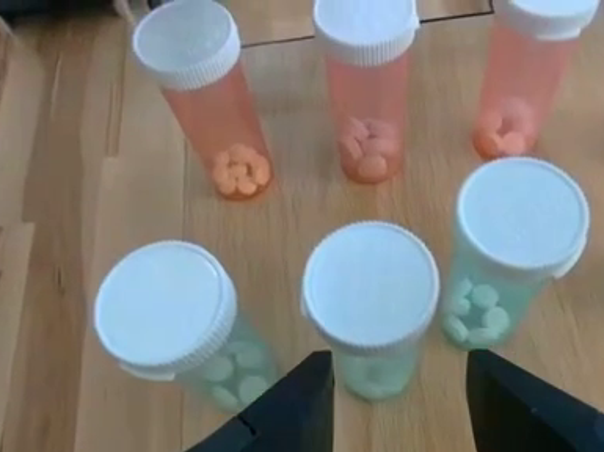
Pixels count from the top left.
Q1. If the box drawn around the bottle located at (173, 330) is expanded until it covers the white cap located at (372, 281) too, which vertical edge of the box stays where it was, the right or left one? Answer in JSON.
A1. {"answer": "left"}

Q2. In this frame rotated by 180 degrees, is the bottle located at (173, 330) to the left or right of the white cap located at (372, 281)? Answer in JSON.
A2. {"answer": "right"}

